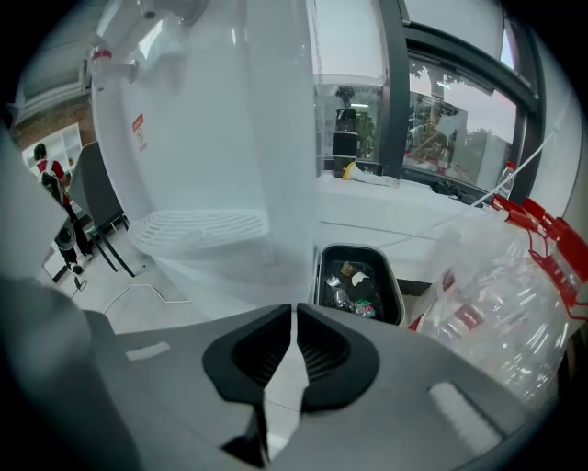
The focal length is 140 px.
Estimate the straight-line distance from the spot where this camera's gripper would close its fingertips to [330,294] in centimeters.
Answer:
28.6

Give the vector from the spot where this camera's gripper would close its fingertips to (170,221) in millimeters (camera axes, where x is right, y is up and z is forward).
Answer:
(-125, 68, 13)

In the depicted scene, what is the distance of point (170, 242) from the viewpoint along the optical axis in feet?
0.314

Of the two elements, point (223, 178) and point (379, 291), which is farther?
point (379, 291)

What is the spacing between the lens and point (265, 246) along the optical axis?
0.098 meters

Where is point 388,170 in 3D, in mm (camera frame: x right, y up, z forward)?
(365, 252, 455)

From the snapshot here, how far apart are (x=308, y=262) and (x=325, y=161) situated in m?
0.551

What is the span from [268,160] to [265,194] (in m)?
0.020

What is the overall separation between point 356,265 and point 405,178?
43.2 cm

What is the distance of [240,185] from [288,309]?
0.101 meters

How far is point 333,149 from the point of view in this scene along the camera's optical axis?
0.432m

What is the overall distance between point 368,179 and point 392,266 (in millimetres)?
306

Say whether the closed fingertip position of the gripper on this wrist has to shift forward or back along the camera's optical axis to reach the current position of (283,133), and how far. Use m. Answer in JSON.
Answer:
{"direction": "back", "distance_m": 0.048}

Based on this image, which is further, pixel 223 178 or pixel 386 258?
pixel 386 258

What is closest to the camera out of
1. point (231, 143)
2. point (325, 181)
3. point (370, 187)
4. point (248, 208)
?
point (231, 143)

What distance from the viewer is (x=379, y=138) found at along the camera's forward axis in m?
0.444

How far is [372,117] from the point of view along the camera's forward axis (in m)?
0.443

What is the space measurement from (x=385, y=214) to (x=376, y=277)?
187 mm

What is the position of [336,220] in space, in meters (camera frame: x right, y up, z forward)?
(0.123, 0.043, 0.393)

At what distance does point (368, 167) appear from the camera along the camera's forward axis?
0.480 m

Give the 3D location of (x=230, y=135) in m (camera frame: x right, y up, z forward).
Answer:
(-0.044, 0.069, 0.079)

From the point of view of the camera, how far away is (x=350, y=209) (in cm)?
36.2

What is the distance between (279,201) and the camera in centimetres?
8.0

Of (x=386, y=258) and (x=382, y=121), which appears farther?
(x=382, y=121)

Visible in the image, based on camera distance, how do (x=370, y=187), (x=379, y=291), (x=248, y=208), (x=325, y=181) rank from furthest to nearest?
(x=325, y=181) → (x=370, y=187) → (x=379, y=291) → (x=248, y=208)

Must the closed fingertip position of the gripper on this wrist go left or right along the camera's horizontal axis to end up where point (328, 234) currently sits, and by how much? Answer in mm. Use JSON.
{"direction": "right", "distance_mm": 113}

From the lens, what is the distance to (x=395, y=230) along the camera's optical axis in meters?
0.349
